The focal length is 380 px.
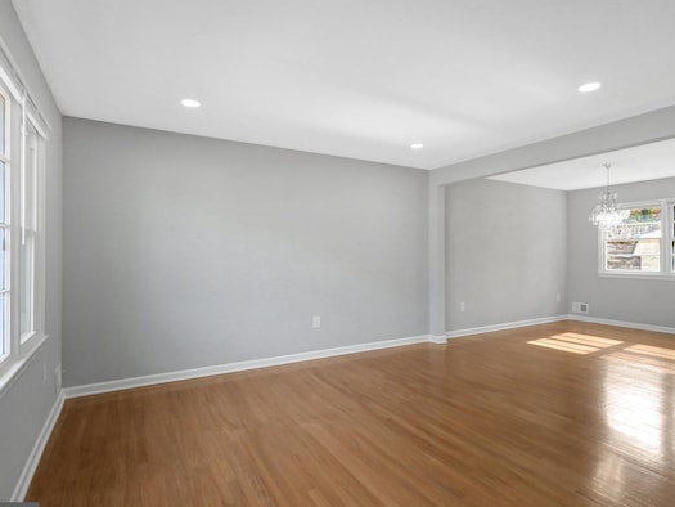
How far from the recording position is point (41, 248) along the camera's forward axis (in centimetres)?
272

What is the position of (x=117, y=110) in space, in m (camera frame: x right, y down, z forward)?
(-1.84, -1.21, 3.37)

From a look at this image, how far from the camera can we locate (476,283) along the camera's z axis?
599cm

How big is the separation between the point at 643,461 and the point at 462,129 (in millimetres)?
2970

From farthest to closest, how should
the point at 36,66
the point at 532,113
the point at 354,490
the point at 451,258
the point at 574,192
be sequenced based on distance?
the point at 574,192, the point at 451,258, the point at 532,113, the point at 36,66, the point at 354,490

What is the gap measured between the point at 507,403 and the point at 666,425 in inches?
43.3

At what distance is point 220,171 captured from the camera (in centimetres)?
411

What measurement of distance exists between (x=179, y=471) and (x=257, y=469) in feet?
1.46

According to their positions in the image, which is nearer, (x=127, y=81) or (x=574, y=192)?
(x=127, y=81)

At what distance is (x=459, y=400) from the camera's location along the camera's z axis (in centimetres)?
323

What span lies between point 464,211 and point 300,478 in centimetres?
474

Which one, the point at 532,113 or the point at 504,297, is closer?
the point at 532,113

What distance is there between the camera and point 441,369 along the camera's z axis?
4104 mm

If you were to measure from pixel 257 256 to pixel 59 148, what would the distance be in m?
1.94

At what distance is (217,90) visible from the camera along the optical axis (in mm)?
2969

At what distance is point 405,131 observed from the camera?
12.6ft

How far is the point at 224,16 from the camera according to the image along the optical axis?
2.06m

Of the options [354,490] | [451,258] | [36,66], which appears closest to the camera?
[354,490]

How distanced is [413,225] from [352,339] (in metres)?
1.79

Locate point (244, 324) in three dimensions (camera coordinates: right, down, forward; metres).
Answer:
(-0.99, 0.77, 4.21)

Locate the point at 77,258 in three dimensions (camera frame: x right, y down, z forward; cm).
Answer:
(-228, 4, 353)

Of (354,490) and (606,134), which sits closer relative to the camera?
(354,490)

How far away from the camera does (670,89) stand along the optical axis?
2681 mm
